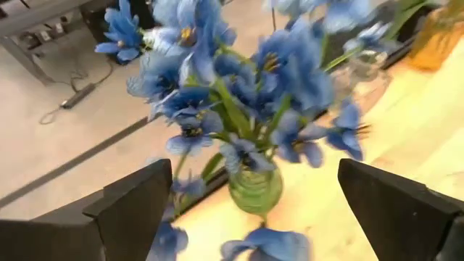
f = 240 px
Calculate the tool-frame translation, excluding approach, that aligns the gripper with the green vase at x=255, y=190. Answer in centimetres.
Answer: It's 1.6cm right and 10.9cm down in the gripper's frame.
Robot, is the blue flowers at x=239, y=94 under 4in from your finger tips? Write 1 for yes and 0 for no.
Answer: 1
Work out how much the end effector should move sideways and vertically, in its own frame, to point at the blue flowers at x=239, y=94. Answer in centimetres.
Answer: Move 0.6cm left and 2.1cm up.
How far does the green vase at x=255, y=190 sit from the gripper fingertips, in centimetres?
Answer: 18.5cm away.
